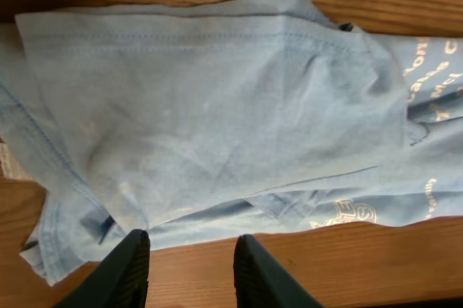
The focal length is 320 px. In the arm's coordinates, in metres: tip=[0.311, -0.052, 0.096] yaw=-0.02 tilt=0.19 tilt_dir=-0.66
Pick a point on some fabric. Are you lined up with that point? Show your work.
Fabric: at (216, 121)
Going straight down, the gripper lands at: (167, 105)
Error right in the picture ≈ 0.027 m
Error up in the picture ≈ -0.010 m
Picture right, in the arm's axes = (cos(yaw), sin(yaw)) = (cos(-0.02), sin(-0.02)) = (1.000, -0.020)
Picture up, in the arm's axes = (-sin(yaw), cos(yaw)) = (0.020, 1.000)
Move = error right × picture right + error up × picture up = 0.027 × (1.000, -0.020) + (-0.010) × (0.020, 1.000) = (0.027, -0.011) m
Goal = tip + move = (0.311, -0.052) + (0.027, -0.011) = (0.338, -0.063) m
Length of the move = √(0.027² + (-0.011)²) = 0.029 m
Lined up (within 0.02 m)? 0.029 ≥ 0.02, so no
